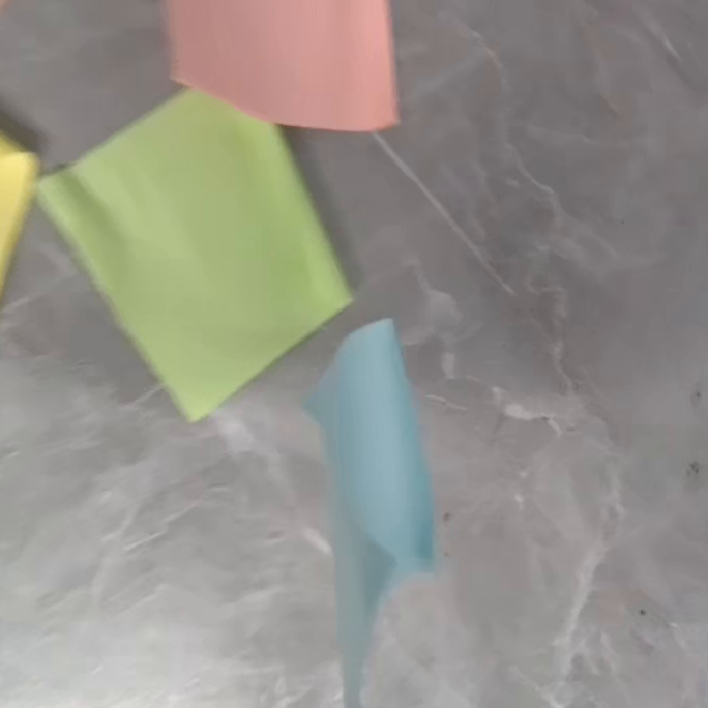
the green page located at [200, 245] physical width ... 0.065 m
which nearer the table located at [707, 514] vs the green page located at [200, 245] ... the green page
